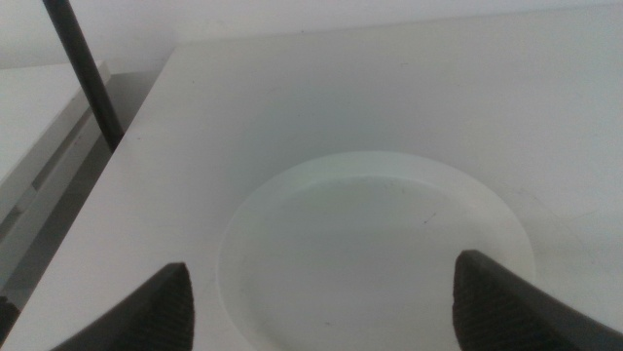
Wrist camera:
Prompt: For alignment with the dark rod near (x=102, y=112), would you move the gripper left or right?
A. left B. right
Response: A. left

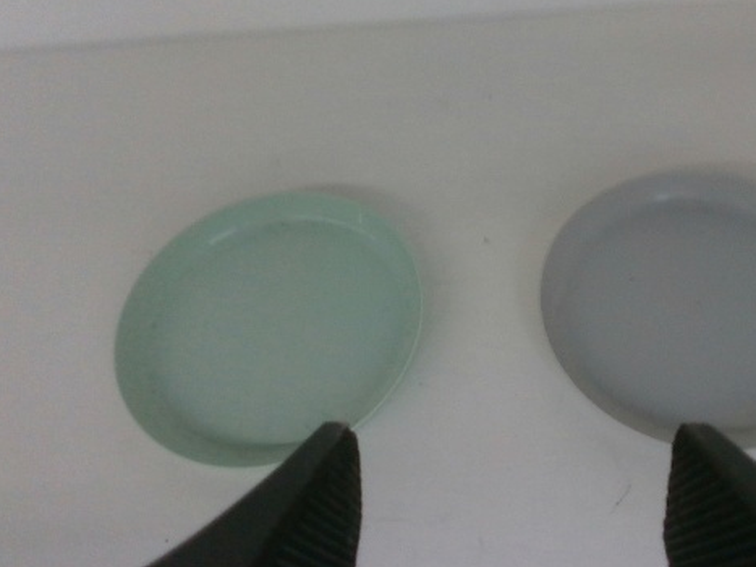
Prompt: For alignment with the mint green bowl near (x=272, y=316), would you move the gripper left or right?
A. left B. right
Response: A. left

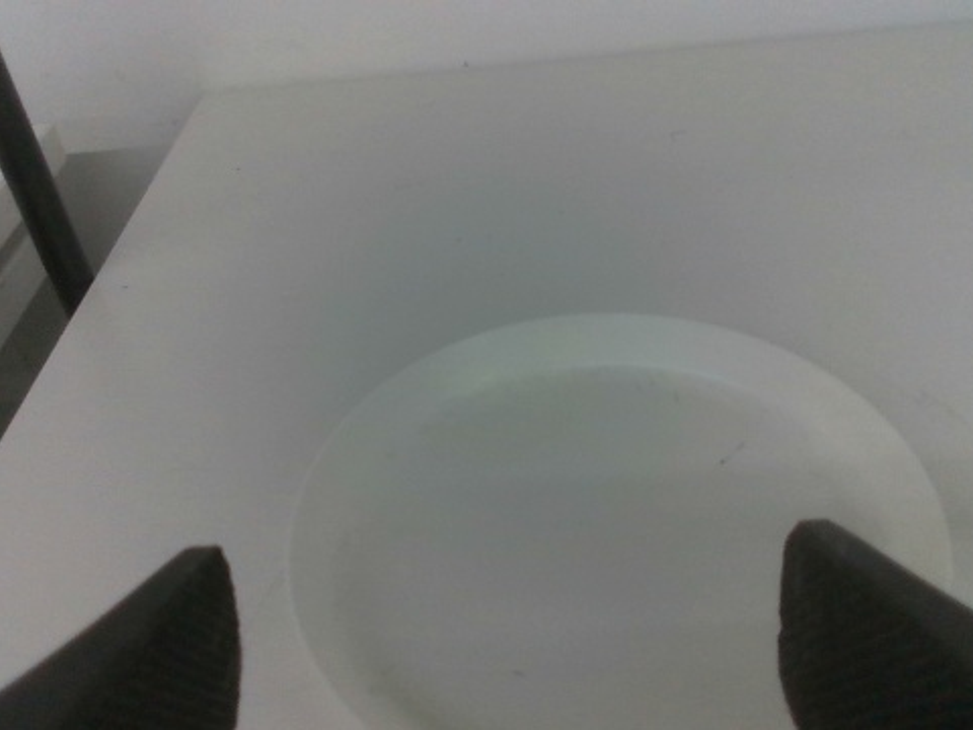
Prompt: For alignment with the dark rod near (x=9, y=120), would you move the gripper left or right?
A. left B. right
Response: A. left

